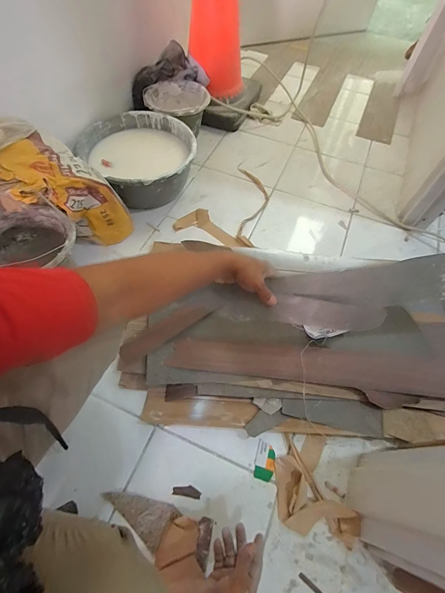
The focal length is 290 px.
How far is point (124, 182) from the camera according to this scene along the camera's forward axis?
88.8cm

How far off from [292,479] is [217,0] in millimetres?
1542

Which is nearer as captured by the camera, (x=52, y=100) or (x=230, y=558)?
(x=230, y=558)

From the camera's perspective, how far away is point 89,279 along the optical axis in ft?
1.13

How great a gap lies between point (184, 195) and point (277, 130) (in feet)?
2.00

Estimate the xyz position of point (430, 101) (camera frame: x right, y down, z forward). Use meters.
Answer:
(0.978, -0.918, 1.376)

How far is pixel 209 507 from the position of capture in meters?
0.61

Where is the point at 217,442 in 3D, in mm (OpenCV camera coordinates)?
(-11, 335, 673)

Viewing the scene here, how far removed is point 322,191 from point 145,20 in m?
1.06

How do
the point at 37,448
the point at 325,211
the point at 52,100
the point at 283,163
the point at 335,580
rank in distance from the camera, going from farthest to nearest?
the point at 283,163, the point at 325,211, the point at 52,100, the point at 335,580, the point at 37,448

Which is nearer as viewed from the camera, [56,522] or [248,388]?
[56,522]

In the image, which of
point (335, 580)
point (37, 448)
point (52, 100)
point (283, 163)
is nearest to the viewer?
point (37, 448)

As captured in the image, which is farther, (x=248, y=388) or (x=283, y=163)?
(x=283, y=163)

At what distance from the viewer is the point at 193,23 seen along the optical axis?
3.773 feet

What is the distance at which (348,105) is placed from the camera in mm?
1510

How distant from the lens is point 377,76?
168.3 cm

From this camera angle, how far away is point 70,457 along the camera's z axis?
0.65 meters

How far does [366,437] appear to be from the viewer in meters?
0.68

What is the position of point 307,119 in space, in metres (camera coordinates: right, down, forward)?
(0.413, -0.857, 1.416)

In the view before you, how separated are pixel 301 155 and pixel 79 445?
1.29m

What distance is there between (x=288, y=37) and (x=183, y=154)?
1.55 metres

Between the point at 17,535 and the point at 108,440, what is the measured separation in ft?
1.54

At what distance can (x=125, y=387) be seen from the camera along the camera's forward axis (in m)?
0.73
